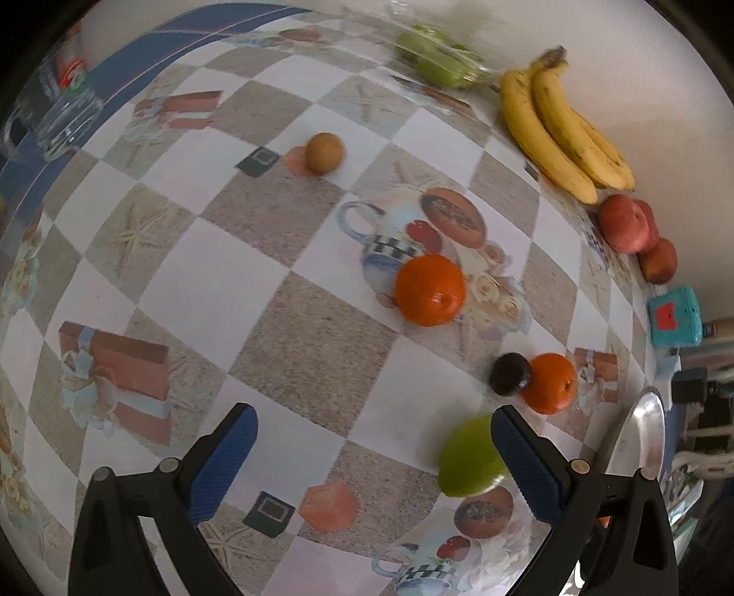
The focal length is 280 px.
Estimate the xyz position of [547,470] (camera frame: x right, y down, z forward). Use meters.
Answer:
(0.052, 0.043, 0.063)

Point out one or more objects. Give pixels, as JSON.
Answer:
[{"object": "glass mug", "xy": [64, 124]}]

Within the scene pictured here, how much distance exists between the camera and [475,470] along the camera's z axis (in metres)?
0.117

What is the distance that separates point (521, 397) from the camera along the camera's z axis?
165 mm

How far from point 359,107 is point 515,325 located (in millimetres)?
200

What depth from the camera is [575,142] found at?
0.598ft

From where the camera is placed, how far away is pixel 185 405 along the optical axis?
11.2 cm

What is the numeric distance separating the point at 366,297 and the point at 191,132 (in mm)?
176

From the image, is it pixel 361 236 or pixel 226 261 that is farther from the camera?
pixel 361 236

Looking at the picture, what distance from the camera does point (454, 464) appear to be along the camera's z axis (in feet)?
0.404

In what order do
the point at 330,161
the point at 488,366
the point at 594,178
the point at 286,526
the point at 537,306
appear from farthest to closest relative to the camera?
the point at 594,178, the point at 537,306, the point at 488,366, the point at 330,161, the point at 286,526

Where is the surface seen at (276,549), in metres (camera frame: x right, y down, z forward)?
(-0.051, 0.120, 0.108)

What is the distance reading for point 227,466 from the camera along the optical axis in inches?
3.01

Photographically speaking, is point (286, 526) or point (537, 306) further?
point (537, 306)

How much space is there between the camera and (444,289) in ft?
0.423

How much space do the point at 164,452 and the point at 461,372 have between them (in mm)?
170

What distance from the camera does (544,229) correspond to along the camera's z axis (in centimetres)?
20.1

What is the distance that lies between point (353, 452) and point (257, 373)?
6.2 centimetres
